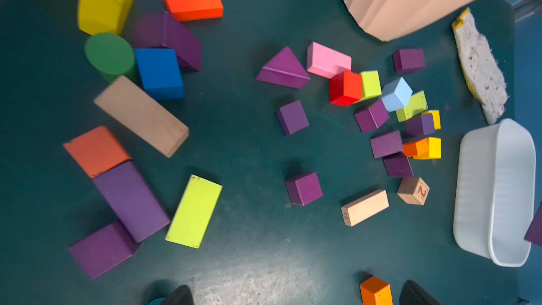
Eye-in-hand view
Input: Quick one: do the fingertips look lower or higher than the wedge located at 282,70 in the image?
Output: lower
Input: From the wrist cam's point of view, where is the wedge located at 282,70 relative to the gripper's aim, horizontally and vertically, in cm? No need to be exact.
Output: 1 centimeter to the left; 8 centimeters up
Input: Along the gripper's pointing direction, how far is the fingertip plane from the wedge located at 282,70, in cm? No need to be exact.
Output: 18 centimeters
